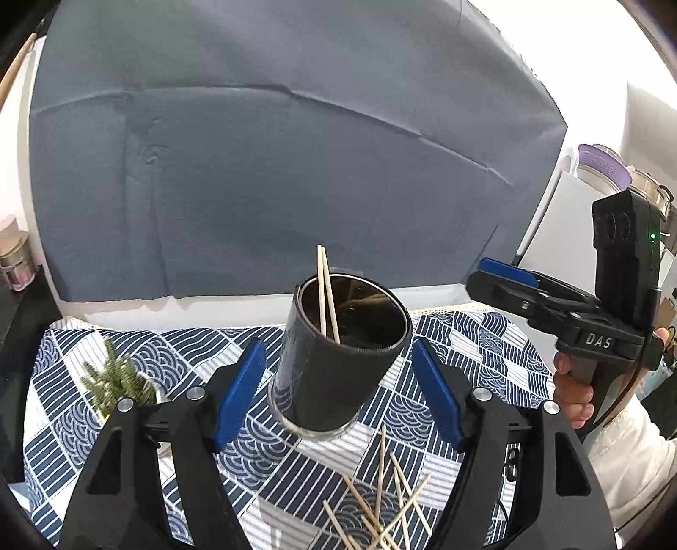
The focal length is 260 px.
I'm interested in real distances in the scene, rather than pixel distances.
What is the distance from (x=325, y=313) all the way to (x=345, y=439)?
0.534 feet

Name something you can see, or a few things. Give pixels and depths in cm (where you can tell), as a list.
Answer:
- small green spiky plant (116, 378)
- big grey cloth backdrop (274, 168): 30.4 cm

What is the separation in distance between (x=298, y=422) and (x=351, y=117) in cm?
37.4

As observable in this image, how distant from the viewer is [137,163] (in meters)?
0.22

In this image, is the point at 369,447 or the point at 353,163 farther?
the point at 353,163

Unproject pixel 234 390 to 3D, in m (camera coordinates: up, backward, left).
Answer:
(-0.040, -0.080, 0.036)

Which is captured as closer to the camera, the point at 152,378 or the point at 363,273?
the point at 152,378

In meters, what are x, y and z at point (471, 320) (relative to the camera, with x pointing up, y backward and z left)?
(-0.104, -0.543, -0.313)

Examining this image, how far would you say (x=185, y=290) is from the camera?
1.170 feet

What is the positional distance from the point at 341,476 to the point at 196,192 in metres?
0.37

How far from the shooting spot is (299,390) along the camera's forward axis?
8.64 inches

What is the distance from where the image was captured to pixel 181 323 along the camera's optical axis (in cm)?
38.0

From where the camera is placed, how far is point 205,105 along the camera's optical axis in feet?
0.72

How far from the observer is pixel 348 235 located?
16.47 inches

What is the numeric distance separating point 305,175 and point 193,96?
0.596 feet

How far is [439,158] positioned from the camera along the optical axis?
39.0cm

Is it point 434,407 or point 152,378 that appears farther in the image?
point 152,378

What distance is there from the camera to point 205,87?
20.5 centimetres
